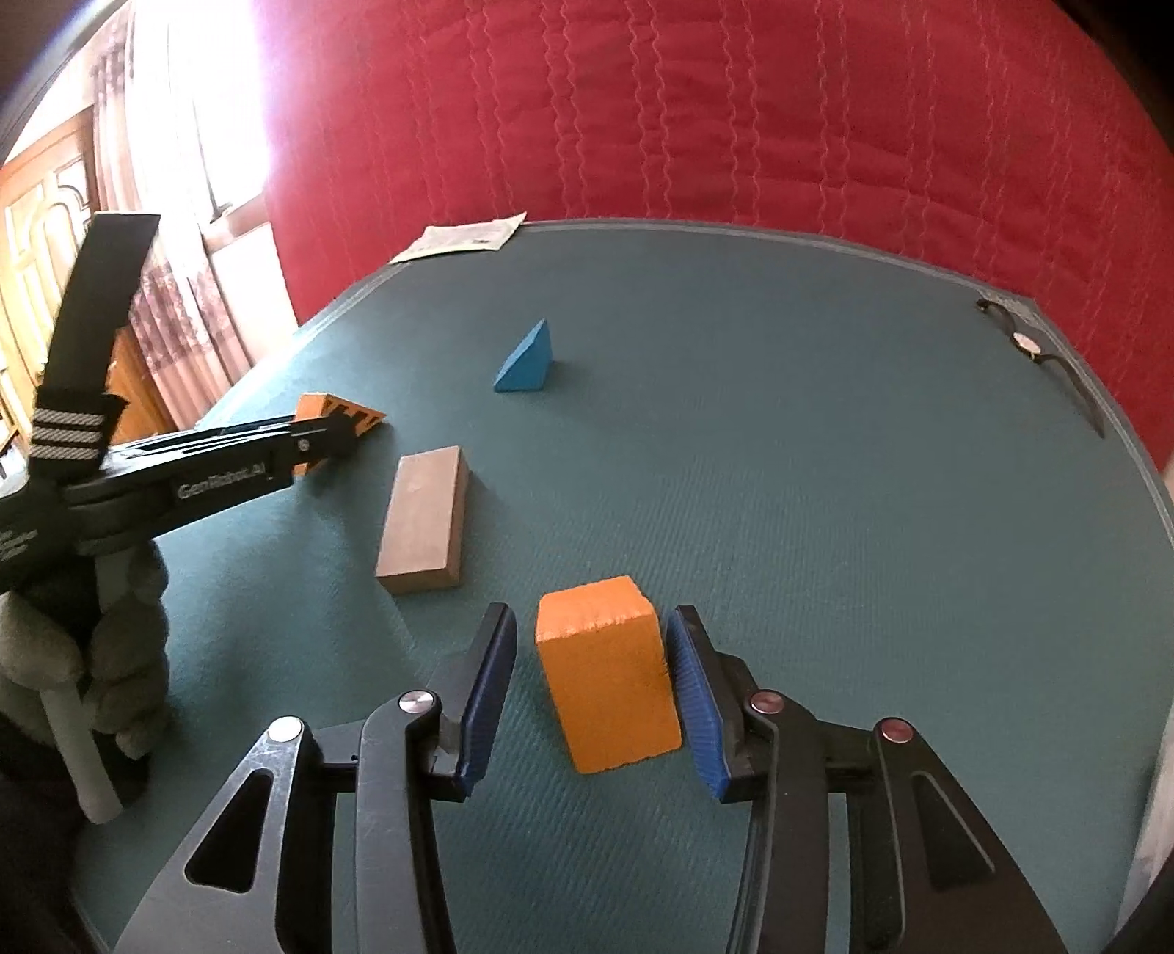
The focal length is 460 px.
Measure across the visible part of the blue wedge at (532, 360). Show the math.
Actual span ≈ 3.7 cm
Edges: (512, 393), (550, 331)
Span in pixels = √((550 - 512)² + (393 - 331)²) = 73 px
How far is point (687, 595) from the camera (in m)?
0.14
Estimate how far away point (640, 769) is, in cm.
10.4
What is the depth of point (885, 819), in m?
0.05
